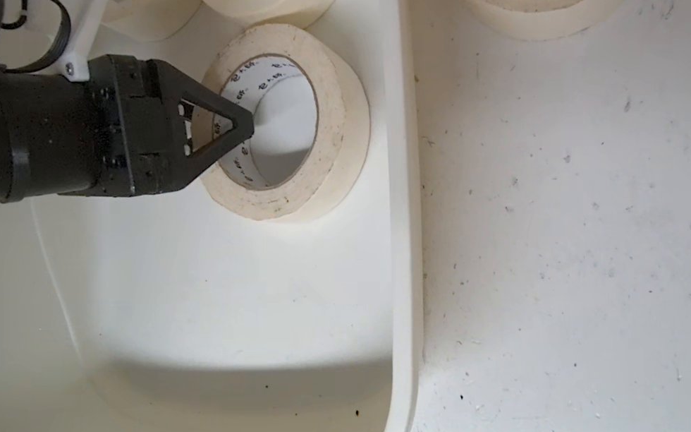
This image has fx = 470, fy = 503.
How far is pixel (441, 88) from where the picture was taken? Report lengths in metres. Format: JSON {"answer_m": 0.295}
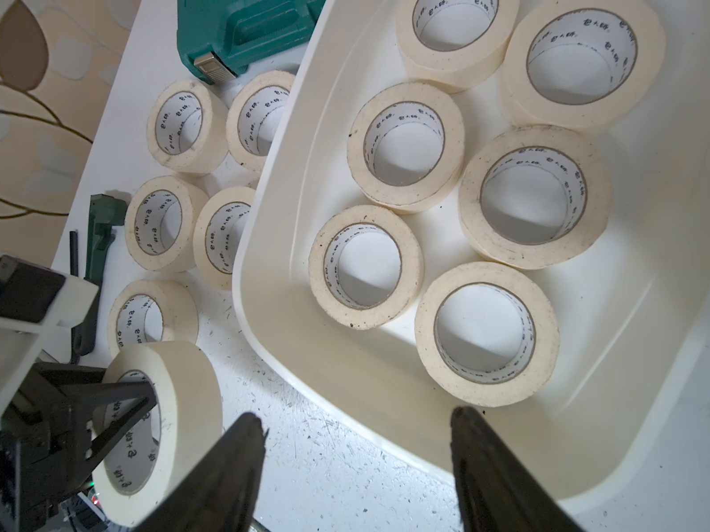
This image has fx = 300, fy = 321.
How far is pixel (107, 142) from where the picture was taken? Report lengths in metres. Format: JSON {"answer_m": 0.458}
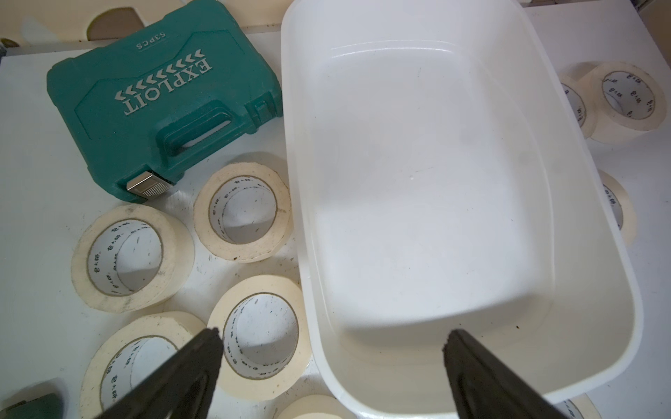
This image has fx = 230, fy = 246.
How far is pixel (157, 23) from where the picture was taken? Report lengths in metres. Format: JSON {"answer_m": 0.315}
